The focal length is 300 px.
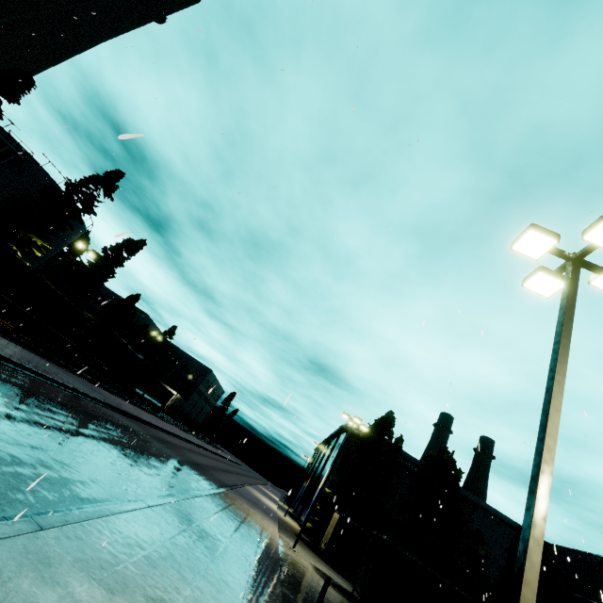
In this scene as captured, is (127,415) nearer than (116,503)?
No

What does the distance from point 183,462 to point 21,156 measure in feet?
108

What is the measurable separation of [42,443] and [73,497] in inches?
117

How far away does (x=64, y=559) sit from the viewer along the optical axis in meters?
4.86

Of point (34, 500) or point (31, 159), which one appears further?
point (31, 159)

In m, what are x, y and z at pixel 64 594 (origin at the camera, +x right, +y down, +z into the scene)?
(-3.31, 4.10, 4.21)

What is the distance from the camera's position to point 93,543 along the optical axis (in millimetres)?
5789

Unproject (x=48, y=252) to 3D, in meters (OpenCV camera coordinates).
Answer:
(-31.46, -6.15, 37.50)

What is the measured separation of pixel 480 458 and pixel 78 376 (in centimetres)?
6077

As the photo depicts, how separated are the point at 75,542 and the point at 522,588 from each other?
7.08m

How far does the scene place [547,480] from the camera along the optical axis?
14.4 ft

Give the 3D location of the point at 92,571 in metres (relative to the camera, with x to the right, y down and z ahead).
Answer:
(-3.49, 4.52, 5.04)

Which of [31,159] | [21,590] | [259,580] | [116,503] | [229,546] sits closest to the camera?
[21,590]

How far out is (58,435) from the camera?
10945 mm

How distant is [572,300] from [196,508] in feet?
50.1

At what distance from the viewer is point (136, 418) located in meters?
29.8

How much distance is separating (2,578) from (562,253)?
11051 millimetres

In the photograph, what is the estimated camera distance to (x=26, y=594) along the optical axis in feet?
12.6

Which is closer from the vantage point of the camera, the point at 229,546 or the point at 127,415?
the point at 229,546

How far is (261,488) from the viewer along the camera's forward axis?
58.5 m

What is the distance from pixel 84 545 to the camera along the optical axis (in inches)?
218

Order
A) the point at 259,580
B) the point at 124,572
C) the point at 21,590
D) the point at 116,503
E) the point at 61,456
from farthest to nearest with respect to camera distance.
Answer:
the point at 259,580 → the point at 61,456 → the point at 116,503 → the point at 124,572 → the point at 21,590

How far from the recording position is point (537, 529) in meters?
4.05
